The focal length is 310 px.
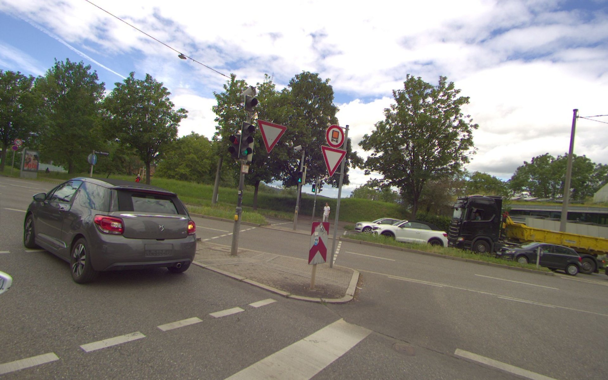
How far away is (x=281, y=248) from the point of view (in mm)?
10871

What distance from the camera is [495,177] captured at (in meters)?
65.9

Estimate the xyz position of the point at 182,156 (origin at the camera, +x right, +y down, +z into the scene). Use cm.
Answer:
(-2711, -881, 6883)

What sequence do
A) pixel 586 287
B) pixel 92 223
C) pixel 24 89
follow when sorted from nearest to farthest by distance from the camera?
pixel 92 223 → pixel 586 287 → pixel 24 89

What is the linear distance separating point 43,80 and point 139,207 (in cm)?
4124

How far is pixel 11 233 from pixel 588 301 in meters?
16.5

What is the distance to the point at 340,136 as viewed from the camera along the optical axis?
823cm

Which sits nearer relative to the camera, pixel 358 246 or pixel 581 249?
pixel 358 246

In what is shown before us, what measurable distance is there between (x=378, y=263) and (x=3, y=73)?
39.6 metres

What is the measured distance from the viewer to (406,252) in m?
14.8

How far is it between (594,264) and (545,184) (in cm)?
4907

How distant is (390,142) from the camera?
22.9 metres

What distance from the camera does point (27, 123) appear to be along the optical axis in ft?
95.0

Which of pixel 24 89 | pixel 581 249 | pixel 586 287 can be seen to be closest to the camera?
pixel 586 287

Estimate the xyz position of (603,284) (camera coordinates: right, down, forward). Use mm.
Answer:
(13906, 3858, 14604)

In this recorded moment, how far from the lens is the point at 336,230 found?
2237cm

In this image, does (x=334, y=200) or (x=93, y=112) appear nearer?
(x=334, y=200)

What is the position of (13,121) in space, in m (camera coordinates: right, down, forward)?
(-26.09, -6.66, 27.90)

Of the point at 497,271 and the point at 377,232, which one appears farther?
the point at 377,232

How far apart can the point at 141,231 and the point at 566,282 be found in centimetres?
1653

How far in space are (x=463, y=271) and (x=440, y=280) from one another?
9.72ft

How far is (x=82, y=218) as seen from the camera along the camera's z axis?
4.51 metres

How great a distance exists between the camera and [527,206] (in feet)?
109
